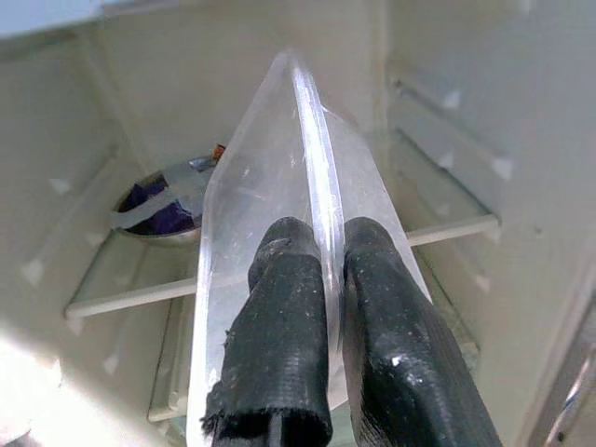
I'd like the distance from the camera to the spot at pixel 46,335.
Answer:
~0.294 m
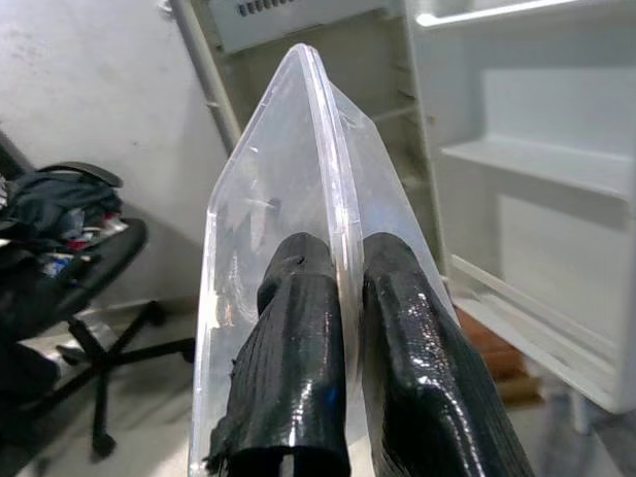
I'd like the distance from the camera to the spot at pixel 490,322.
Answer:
~0.787 m
